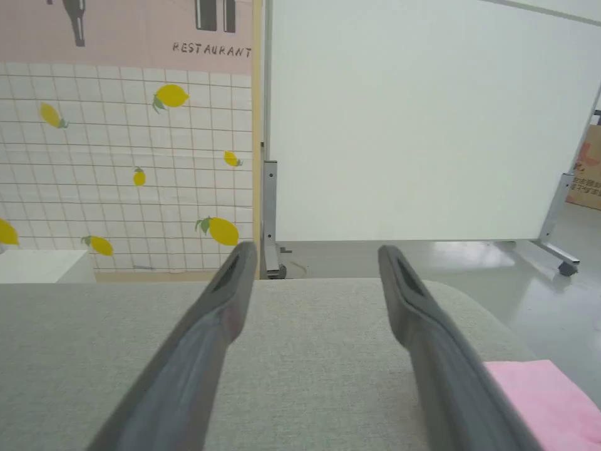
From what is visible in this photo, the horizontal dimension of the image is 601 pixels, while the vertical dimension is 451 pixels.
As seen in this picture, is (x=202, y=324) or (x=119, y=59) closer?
(x=202, y=324)

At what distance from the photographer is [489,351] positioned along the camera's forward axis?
1.045ft

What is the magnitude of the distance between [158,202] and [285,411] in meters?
0.729

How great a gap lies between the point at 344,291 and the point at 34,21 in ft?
2.787

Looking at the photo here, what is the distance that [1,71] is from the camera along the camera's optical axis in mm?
667

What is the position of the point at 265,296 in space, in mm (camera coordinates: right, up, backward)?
(-42, -87, -376)

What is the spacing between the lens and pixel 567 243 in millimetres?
1368

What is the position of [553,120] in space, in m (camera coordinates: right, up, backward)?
(0.883, 0.366, -1.039)

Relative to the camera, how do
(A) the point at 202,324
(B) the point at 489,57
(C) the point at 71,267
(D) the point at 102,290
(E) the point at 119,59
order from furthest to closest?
1. (B) the point at 489,57
2. (C) the point at 71,267
3. (E) the point at 119,59
4. (D) the point at 102,290
5. (A) the point at 202,324

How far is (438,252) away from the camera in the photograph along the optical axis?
1217 millimetres

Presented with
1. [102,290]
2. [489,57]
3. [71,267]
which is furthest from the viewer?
[489,57]

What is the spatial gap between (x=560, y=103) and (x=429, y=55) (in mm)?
524

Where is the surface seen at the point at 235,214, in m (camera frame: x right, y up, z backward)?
(-0.179, 0.029, -0.865)

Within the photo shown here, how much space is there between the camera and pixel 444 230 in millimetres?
1172

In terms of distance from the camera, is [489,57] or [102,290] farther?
[489,57]

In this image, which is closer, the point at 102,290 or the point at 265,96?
the point at 102,290

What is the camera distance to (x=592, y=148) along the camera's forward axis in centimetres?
176.1

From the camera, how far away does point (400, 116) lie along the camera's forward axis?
0.981 meters

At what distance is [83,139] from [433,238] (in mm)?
1159

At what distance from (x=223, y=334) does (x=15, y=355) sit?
310mm

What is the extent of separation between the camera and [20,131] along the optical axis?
0.723 metres

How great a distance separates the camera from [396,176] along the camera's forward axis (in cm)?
106.2

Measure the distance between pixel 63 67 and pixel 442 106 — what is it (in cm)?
103.6
